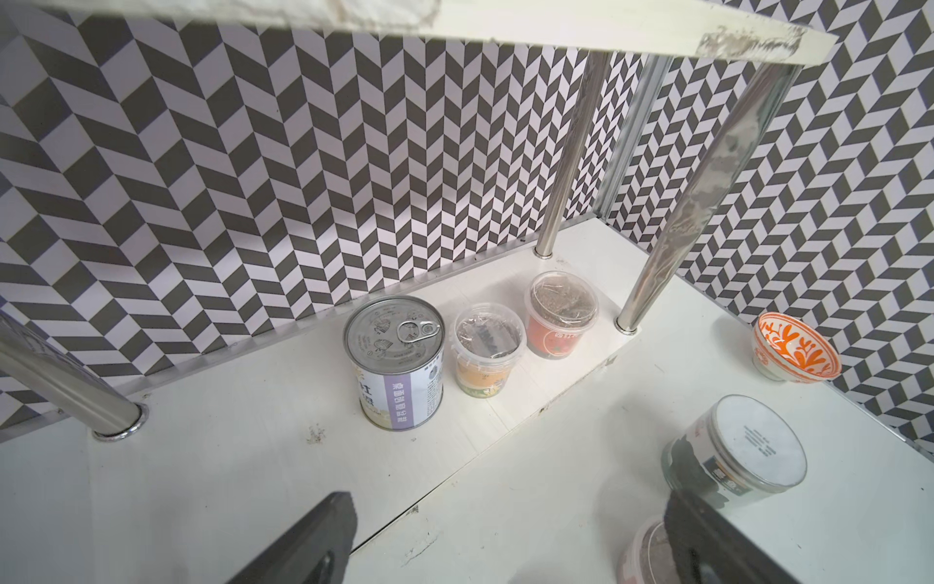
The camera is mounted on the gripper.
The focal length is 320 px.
Looking down the gripper's axis, how far ahead of the tips is the silver can at pixel (x=394, y=331) (inches)? 6.1 in
How close are the fingertips to the white-lidded jar at pixel (x=488, y=331), distance-wise (inches)? 7.9 in
Give me the side offset to the silver can at pixel (x=394, y=331), measured from the fingertips. Answer in inches. left: 3.0 in
